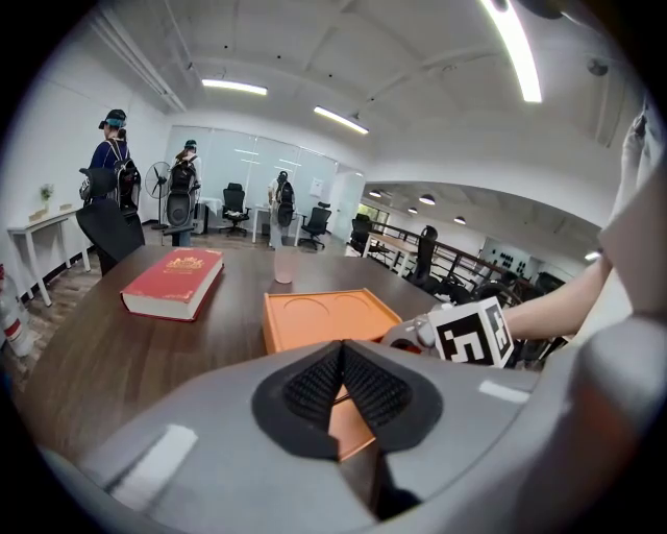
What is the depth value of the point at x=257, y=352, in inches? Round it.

9

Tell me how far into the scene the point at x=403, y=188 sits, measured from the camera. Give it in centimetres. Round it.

428

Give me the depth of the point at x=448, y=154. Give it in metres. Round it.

2.19

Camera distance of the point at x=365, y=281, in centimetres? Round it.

65

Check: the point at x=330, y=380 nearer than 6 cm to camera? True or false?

false

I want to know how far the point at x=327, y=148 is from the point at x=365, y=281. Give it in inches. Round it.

165

